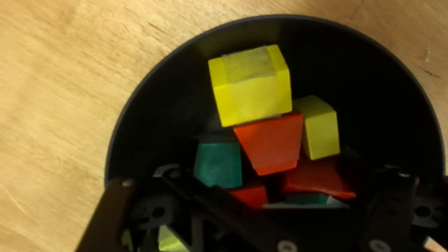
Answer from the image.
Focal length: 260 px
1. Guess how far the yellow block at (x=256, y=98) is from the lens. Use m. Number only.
0.13
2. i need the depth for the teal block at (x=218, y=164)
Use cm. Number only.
16
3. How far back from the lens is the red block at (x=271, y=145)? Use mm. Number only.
147
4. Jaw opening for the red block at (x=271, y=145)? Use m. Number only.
0.03
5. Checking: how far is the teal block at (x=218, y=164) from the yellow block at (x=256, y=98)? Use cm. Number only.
5
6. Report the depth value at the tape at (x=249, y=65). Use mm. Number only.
130
